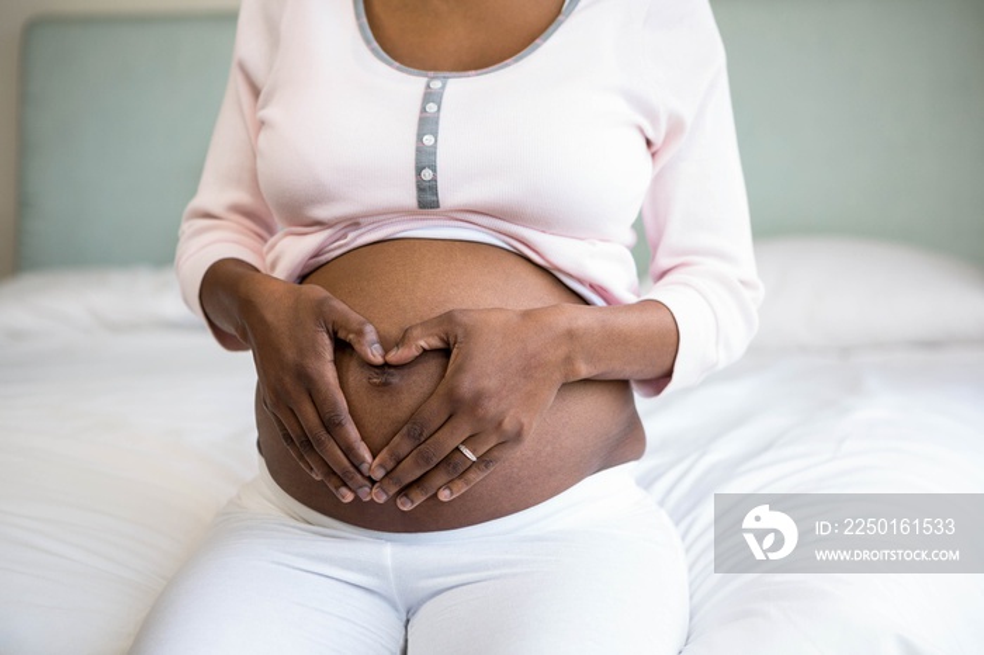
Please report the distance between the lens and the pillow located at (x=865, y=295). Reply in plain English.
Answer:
2.74 metres.
